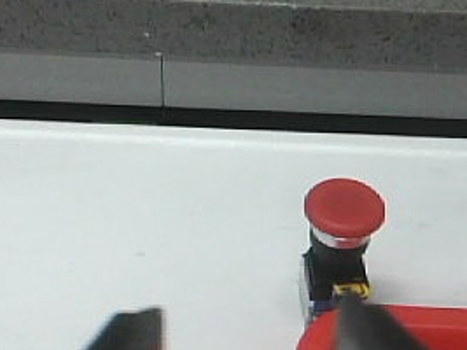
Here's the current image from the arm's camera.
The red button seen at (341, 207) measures 0.037 m across.
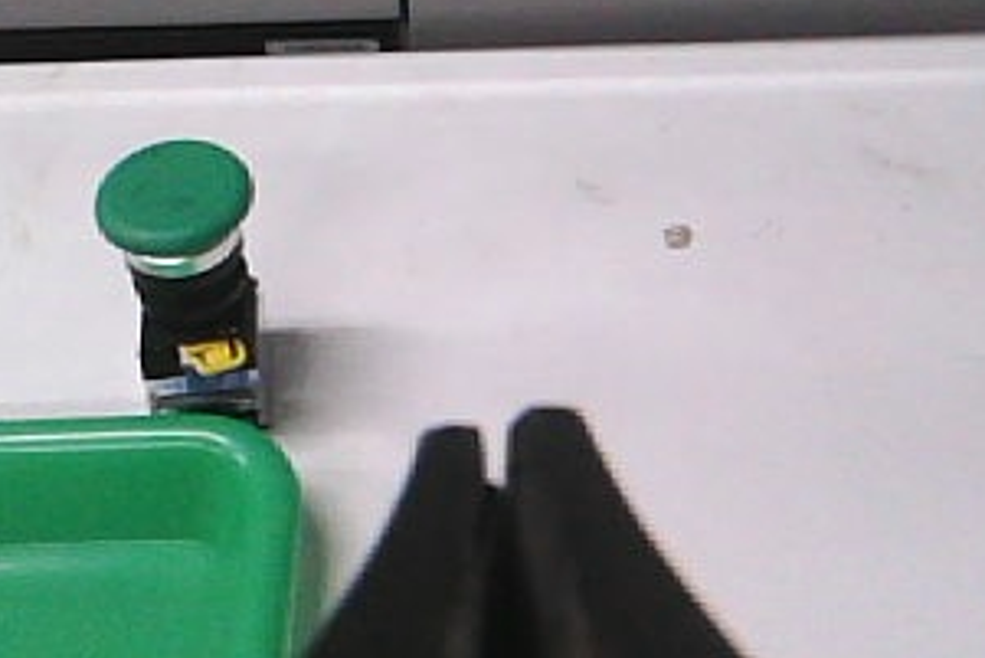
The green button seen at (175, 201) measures 0.037 m across.
